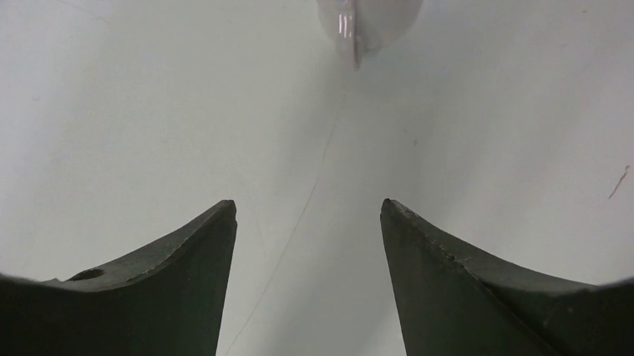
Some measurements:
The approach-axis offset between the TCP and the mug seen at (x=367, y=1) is 154 millimeters.
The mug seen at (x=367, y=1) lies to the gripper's right.
